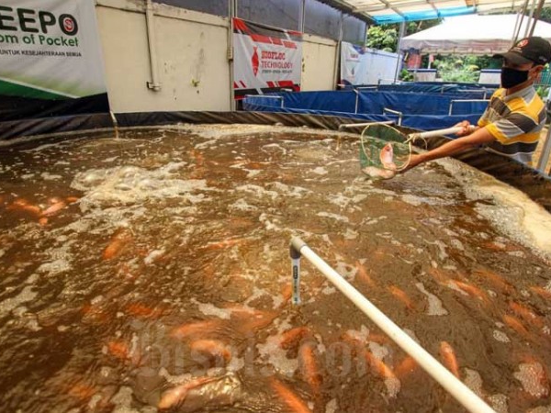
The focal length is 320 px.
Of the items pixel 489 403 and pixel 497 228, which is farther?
pixel 497 228

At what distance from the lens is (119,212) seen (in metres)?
3.07

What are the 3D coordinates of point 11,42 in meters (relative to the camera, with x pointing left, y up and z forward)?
(4.13, 2.56, 4.84)

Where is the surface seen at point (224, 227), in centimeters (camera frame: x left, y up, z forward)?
(46, -19, 290)

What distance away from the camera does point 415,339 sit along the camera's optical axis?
1808 mm

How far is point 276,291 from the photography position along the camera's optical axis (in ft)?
6.94

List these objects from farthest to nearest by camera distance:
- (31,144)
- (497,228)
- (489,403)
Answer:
1. (31,144)
2. (497,228)
3. (489,403)

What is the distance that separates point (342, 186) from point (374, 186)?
14.5 inches

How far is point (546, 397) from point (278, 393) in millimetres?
1203

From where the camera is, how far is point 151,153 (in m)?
4.92

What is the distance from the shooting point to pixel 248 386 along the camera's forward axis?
1493 mm

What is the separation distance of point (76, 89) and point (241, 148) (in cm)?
325

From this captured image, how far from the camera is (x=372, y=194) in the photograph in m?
3.71

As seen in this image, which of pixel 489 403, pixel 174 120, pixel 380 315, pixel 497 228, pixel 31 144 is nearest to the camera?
pixel 380 315

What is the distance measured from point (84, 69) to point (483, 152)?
255 inches

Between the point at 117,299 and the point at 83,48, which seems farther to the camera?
the point at 83,48

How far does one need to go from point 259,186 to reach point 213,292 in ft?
6.38

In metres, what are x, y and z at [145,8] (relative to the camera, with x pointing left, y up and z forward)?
(2.62, 3.97, 6.36)

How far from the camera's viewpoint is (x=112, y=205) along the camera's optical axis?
320cm

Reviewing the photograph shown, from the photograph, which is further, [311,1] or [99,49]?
[311,1]

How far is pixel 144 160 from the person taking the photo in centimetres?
459

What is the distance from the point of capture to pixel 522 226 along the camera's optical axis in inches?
118

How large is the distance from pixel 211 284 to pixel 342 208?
1.69 meters
